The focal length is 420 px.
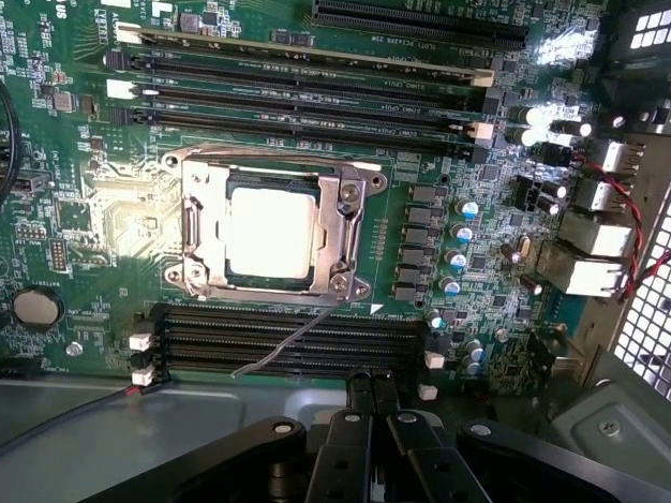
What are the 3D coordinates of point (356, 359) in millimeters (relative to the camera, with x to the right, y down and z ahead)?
(11, 58, 227)

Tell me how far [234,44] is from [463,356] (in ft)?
0.629

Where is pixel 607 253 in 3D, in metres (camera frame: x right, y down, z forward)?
(0.122, 0.001, 0.187)

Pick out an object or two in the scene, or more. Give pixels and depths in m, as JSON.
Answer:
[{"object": "cpu", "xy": [270, 234], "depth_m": 0.196}]

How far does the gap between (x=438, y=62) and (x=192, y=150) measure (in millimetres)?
115

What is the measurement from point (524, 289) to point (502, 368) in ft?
0.166

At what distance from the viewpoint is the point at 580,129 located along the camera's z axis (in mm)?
184

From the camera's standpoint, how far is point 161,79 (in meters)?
0.177

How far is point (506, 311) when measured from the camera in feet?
0.747

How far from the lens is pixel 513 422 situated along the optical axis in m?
0.229

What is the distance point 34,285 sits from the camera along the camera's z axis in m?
0.206

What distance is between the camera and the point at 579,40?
0.599 feet

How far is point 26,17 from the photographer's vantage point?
16.7 centimetres

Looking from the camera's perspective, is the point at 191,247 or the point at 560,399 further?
the point at 560,399

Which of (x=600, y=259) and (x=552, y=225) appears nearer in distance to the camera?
(x=600, y=259)

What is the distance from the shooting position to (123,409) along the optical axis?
0.683 ft

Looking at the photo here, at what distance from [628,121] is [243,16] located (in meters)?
0.174

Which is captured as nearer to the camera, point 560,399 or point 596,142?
point 596,142
